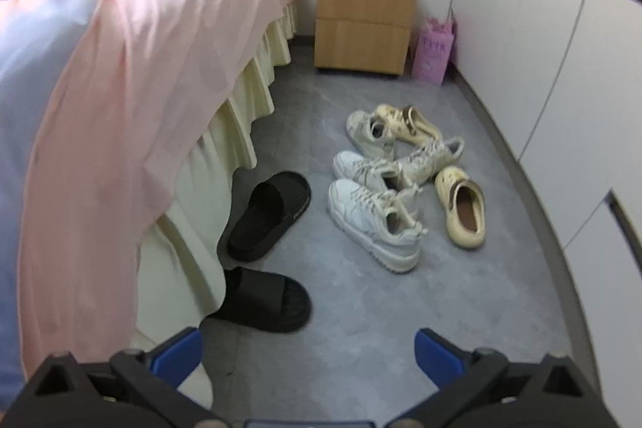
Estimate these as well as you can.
(1) Which is horizontally closer to the right edge of the image, the black slide sandal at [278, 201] or the white sneaker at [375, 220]?
Solution: The white sneaker.
(2) Seen from the camera, which direction should I sweep my arm to get from the white sneaker over to the black slide sandal: left or right?
Solution: Left.
